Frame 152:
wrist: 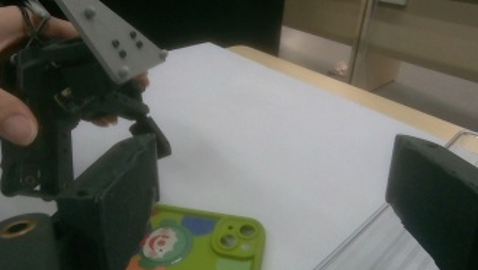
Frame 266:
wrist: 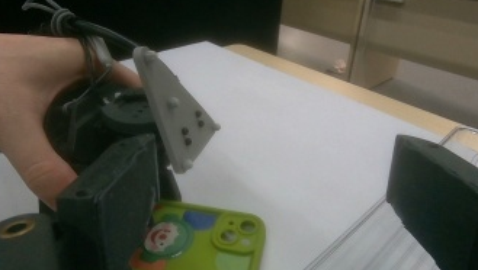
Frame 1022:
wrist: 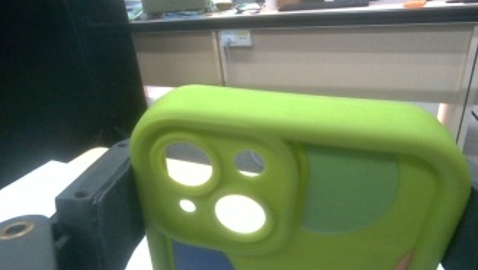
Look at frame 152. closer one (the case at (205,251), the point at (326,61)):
The case at (205,251).
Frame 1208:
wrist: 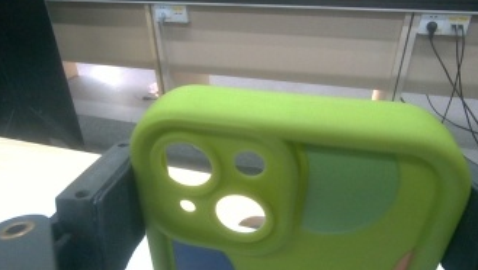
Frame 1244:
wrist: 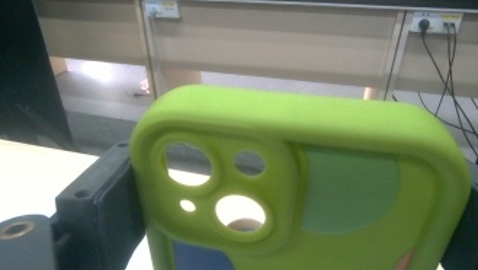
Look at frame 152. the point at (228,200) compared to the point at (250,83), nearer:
The point at (228,200).
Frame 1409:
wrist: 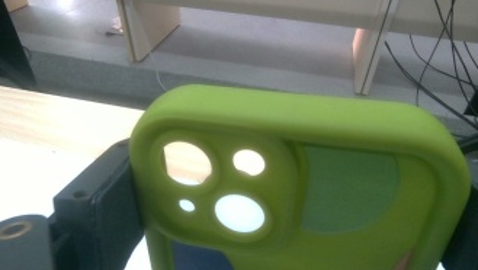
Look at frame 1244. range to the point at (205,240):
86 millimetres.
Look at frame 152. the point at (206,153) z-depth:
364 millimetres.
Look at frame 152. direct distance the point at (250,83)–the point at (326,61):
2023 millimetres.
